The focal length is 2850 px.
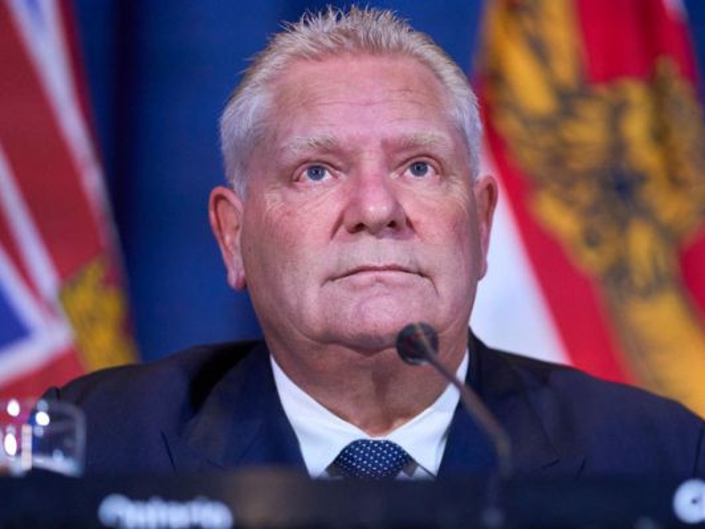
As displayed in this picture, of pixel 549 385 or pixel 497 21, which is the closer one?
pixel 549 385

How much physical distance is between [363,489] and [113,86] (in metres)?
3.86

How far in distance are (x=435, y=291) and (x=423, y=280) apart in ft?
0.10

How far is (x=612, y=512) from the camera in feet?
7.66

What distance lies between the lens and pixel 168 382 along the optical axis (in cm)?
453

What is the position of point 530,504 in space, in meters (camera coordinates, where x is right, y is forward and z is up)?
(0.15, 2.34, -0.20)

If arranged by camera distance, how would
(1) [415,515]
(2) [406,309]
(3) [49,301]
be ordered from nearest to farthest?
(1) [415,515] → (2) [406,309] → (3) [49,301]

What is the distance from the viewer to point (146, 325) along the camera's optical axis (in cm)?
612

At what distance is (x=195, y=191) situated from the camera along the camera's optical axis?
6118 mm

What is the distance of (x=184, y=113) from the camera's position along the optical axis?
6.12m

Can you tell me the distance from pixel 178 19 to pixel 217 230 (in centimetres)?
142

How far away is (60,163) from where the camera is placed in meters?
5.98

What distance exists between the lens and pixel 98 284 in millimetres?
5901

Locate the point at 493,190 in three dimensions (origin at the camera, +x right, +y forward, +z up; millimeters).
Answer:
(235, 4755, 124)

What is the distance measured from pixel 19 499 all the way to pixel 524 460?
190 centimetres

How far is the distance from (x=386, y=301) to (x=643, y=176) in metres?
2.15

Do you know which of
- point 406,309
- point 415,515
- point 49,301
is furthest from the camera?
point 49,301

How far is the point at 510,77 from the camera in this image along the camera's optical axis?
613 cm

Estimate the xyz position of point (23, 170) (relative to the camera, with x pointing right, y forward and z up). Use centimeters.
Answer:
(-69, 600, 20)

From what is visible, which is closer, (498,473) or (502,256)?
(498,473)

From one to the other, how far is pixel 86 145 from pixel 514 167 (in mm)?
925

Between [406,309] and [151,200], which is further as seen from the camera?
[151,200]

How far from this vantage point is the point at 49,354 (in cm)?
598
